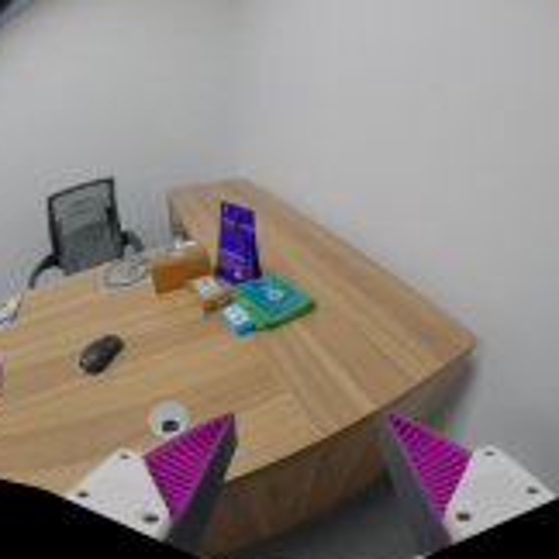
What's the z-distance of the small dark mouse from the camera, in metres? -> 0.498
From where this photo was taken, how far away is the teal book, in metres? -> 0.634
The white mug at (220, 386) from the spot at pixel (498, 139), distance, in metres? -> no white mug in this image
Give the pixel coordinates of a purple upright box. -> (236, 243)
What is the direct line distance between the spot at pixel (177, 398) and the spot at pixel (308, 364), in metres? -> 0.247
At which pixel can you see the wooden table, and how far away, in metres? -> (305, 350), 0.575 metres
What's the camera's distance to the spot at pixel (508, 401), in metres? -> 0.610
